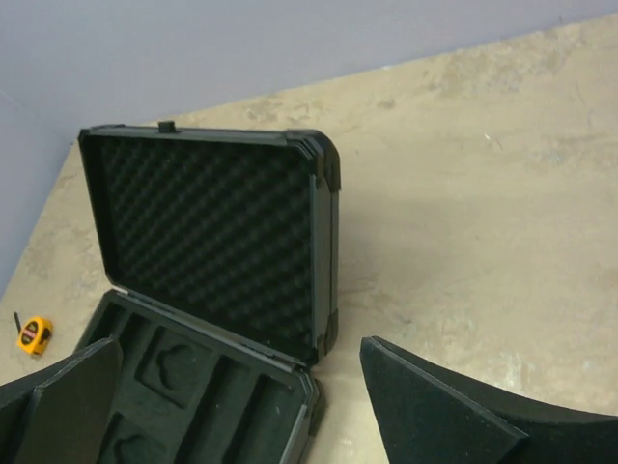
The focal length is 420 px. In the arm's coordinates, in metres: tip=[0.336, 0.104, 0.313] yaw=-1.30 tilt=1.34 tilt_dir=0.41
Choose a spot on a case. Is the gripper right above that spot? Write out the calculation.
Case: pixel (214, 200)
Spot straight below the gripper: (414, 437)
Gap right in the image ~ -0.122 m
Gap up in the image ~ 0.212 m
Image right, in the arm's axes = (cos(yaw), sin(yaw)) = (cos(-1.30), sin(-1.30)) = (0.267, -0.964)
Image up, in the arm's axes = (-sin(yaw), cos(yaw)) = (0.964, 0.267)
Move = gap right * image right + gap up * image up = -0.122 * (0.267, -0.964) + 0.212 * (0.964, 0.267) = (0.172, 0.174) m
New position = tip + move = (0.336, 0.104) + (0.172, 0.174) = (0.508, 0.278) m
Length of the move = sqrt(0.172**2 + 0.174**2) = 0.245 m
Lined up (within 0.02 m)? 0.245 >= 0.02, so no
